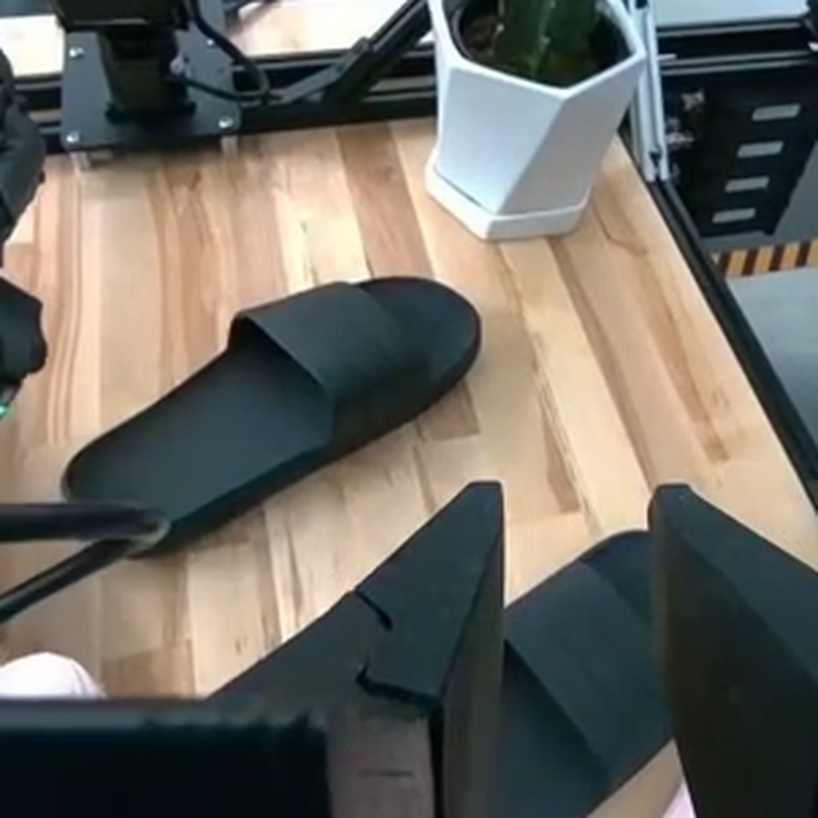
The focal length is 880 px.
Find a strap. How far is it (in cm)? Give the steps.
Position in the image: (578, 637)
Endpoints: (540, 585), (658, 746)
Size in pixels = sqrt((658 - 540)^2 + (746 - 585)^2) = 200 px
Actual size: about 9.1 cm
Depth = focal length * actual size / size in pixels = 880 * 9.1 / 200 = 40.0 cm
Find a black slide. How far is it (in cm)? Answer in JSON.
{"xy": [350, 353], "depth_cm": 49.3}
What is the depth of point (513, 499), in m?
0.518
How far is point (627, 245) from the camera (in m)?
0.658
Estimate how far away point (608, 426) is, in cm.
55.7
